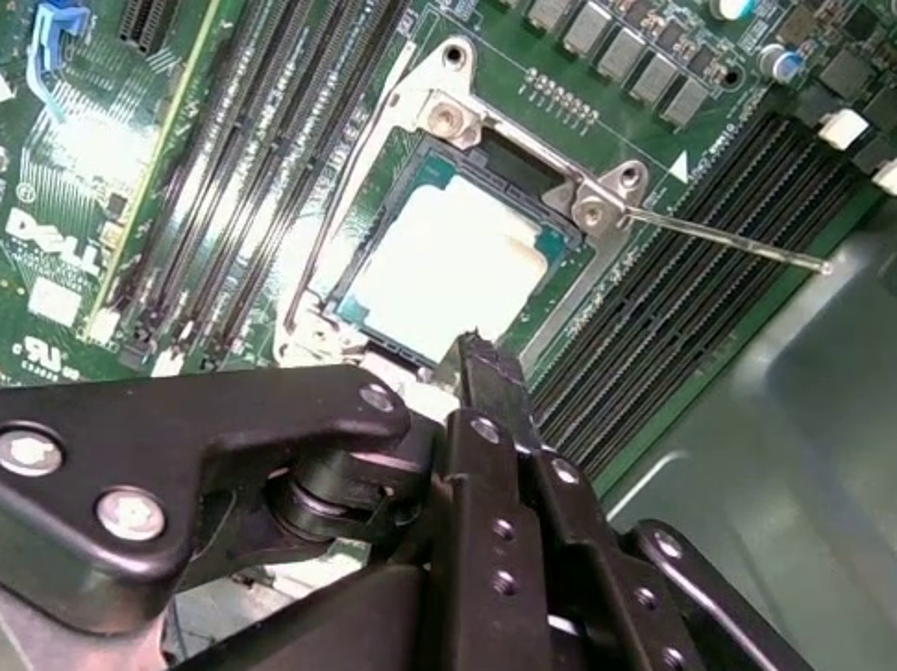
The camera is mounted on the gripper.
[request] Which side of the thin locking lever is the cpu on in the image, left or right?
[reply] Left.
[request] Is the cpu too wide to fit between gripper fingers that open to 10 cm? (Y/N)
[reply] N.
